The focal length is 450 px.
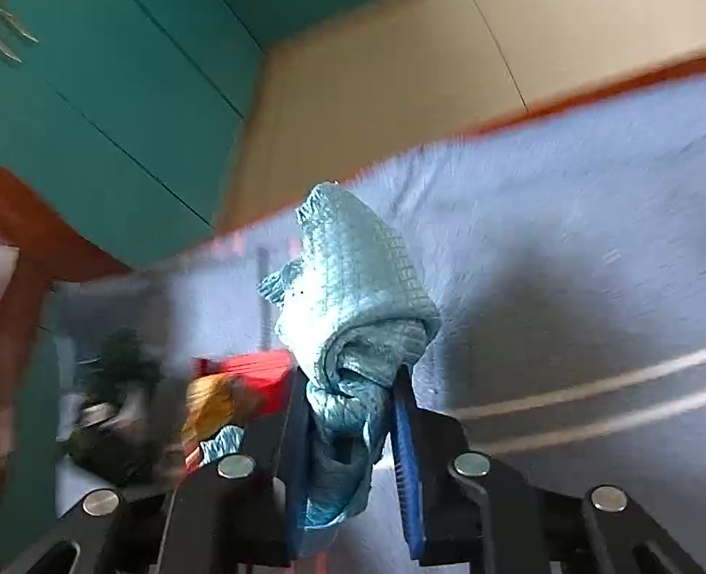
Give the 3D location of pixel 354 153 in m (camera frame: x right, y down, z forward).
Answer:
(0.002, -0.280, 0.923)

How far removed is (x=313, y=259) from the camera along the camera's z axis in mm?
121

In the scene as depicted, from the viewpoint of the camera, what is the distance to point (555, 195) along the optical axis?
0.155 meters

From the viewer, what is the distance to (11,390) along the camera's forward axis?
0.636 ft

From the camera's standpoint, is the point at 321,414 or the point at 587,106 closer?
the point at 321,414

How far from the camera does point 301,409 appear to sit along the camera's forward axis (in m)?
0.099

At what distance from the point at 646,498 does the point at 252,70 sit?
1346mm

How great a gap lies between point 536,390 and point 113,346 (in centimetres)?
18.4

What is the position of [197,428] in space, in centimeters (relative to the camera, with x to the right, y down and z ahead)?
(-6.1, 5.6, 16.4)

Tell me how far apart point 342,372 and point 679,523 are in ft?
0.357

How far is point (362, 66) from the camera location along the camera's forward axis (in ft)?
3.491

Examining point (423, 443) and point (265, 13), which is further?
point (265, 13)

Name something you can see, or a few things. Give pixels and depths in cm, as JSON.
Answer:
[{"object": "crumpled light-blue cloth", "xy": [355, 289], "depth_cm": 10.9}, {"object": "tablecloth", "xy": [656, 245], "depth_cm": 12.8}]

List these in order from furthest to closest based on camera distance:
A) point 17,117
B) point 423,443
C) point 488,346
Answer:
1. point 17,117
2. point 488,346
3. point 423,443

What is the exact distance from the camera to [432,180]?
189 millimetres

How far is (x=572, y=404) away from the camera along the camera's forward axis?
126 mm

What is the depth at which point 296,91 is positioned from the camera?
1.149 meters

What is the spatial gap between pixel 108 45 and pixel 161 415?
2.713 feet
